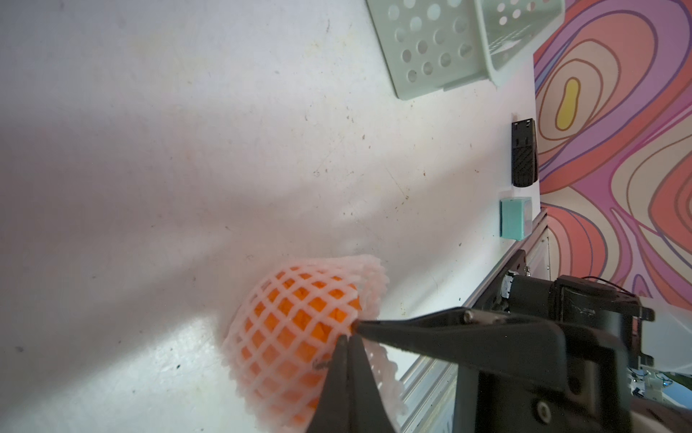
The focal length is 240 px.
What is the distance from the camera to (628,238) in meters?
0.49

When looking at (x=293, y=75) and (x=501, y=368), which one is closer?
(x=501, y=368)

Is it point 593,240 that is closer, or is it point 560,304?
point 560,304

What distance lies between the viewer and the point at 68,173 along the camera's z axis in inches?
3.80

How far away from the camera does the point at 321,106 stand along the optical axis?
17.1cm

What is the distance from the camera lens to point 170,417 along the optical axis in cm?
12.1

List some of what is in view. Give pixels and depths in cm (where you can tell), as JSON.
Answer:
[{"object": "white diamond-mesh foam net", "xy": [371, 274]}, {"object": "small bright orange fruit", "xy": [305, 324], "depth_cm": 10.6}]

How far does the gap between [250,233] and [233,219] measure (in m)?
0.01

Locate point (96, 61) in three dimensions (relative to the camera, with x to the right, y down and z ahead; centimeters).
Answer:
(-10.4, -5.9, 10.0)

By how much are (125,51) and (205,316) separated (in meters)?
0.12

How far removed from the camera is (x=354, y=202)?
193 millimetres

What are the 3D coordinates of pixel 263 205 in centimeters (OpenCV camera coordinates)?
(-5.1, -0.4, 14.7)

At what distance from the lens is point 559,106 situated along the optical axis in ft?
1.67

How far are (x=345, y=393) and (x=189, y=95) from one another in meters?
0.14

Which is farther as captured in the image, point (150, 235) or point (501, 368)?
point (150, 235)

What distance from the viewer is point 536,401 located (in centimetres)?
10.3

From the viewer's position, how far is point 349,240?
191mm
